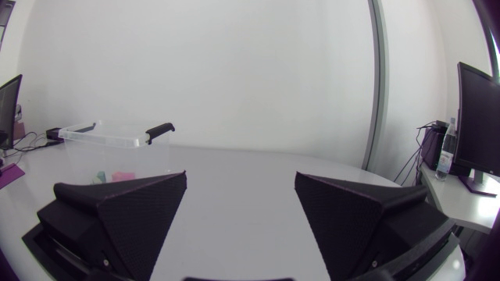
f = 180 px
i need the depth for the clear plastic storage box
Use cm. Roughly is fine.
About 25 cm

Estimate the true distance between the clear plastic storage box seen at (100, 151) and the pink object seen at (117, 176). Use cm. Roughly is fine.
About 6 cm

